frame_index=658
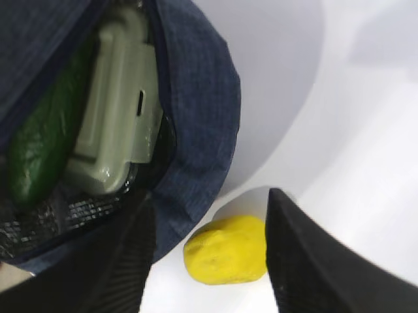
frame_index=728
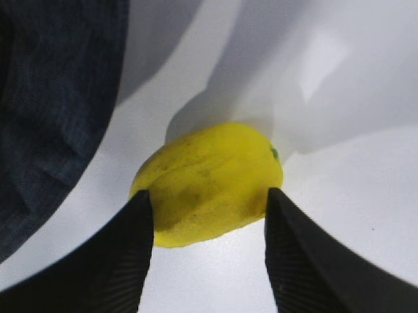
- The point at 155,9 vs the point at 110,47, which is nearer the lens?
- The point at 110,47.
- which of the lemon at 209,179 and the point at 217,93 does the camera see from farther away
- The point at 217,93.
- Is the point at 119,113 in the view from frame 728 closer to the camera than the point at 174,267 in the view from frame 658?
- Yes.
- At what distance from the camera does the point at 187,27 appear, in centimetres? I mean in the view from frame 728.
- 14.8 cm.
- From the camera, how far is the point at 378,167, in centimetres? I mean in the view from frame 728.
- 14.2 cm.
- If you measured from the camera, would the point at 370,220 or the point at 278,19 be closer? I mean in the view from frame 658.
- The point at 370,220.
